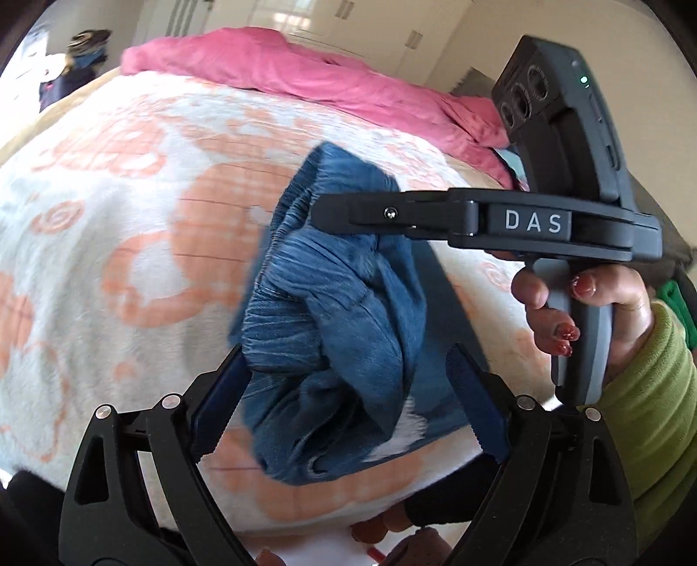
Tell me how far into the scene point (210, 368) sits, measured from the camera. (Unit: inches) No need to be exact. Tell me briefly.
Estimated at 6 inches.
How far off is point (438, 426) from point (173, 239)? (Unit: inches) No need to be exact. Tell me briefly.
Approximately 10 inches.
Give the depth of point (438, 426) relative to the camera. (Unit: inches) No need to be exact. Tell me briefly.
Depth: 7 inches.
